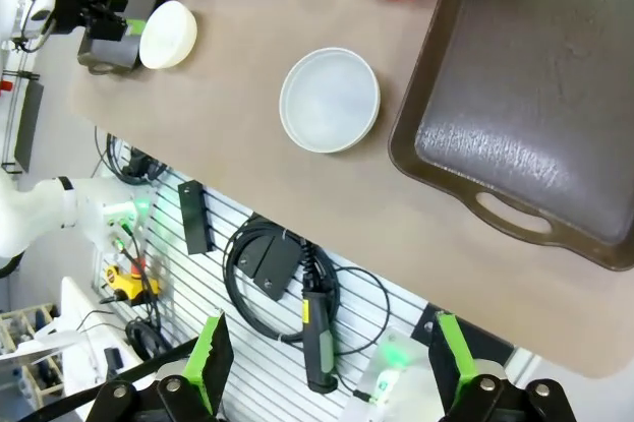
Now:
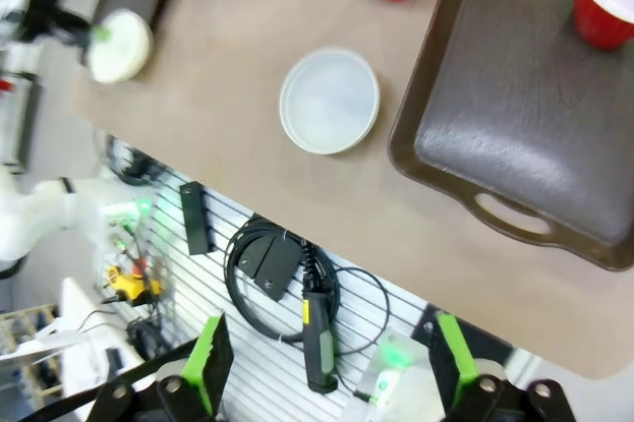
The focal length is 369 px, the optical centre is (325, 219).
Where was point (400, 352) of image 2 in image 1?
[400, 351]
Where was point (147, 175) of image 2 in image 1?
[145, 174]
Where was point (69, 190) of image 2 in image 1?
[68, 187]
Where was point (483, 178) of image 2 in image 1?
[484, 177]
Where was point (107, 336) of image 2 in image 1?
[106, 335]
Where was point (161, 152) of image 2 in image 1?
[160, 150]
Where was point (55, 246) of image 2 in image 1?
[54, 246]
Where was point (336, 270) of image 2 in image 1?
[336, 270]
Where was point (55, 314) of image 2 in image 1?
[53, 314]
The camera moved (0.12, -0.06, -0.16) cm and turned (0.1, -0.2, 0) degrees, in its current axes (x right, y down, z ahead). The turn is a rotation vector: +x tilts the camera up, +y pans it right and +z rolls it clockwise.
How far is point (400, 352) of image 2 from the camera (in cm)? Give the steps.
Match in image 1: (400, 351)
Lens distortion: too large to triangulate
Depth by eye ≈ 54.9 cm
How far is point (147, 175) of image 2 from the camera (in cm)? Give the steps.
Match in image 1: (145, 174)
Lens distortion: too large to triangulate
Depth by eye ≈ 76.1 cm
